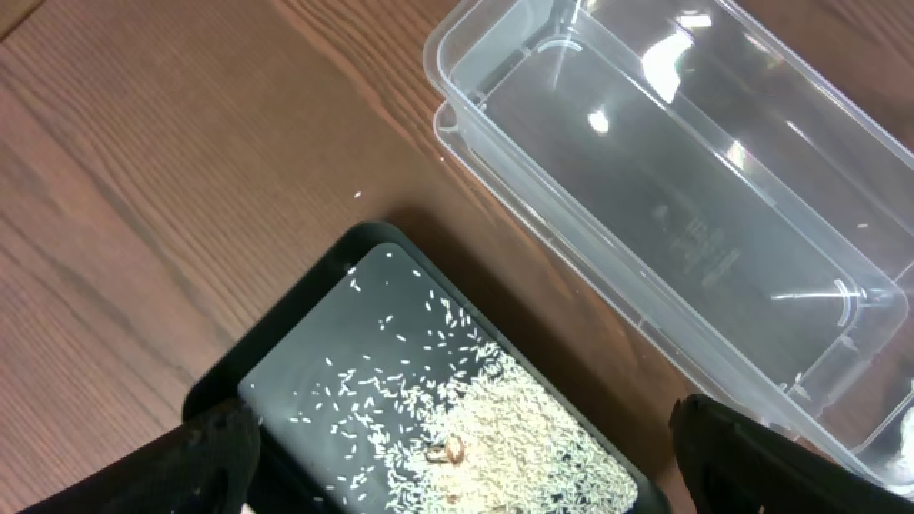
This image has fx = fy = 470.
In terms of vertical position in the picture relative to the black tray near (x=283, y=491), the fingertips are further up.
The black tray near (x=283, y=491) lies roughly 280 mm from the fingertips.
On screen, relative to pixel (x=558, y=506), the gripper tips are higher.
